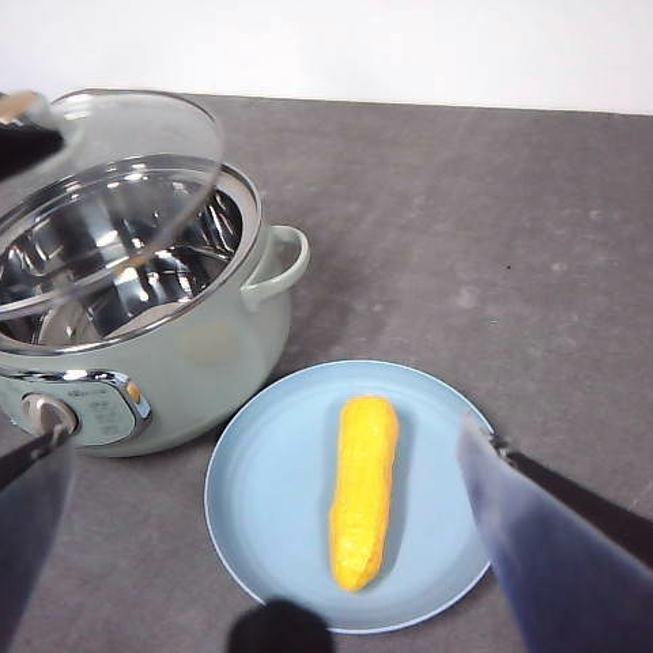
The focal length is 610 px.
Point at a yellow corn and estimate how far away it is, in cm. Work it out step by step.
Position in the image: (366, 422)
Opposite edges: (350, 589), (372, 396)
Size in the image = sqrt((372 - 350)**2 + (589 - 396)**2) = 194 px
Real size ~ 12.6 cm
Distance = focal length * real size / size in the image = 610 * 12.6 / 194 = 39.6 cm
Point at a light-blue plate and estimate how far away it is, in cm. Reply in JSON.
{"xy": [270, 479], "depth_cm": 43.5}
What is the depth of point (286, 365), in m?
0.515
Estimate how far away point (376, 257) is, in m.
0.590
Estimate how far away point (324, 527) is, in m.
0.403
